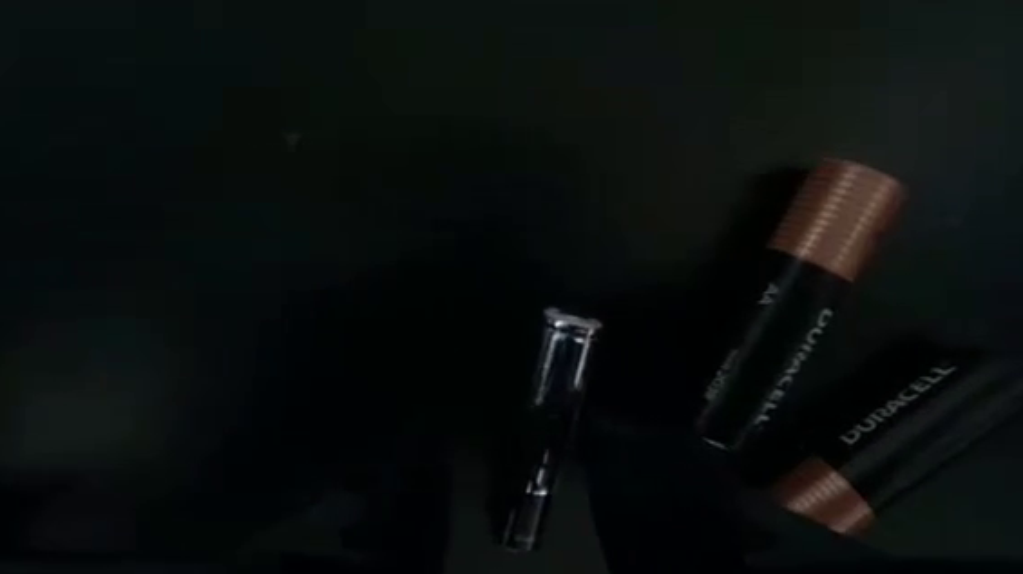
longest extent of the copper-topped Duracell battery at (846,201) (centimeters):
4.9
the copper-topped Duracell battery at (846,201) span across (centimeters):
1.2
camera-to-copper-topped Duracell battery at (846,201) distance (centimeters):
9.1
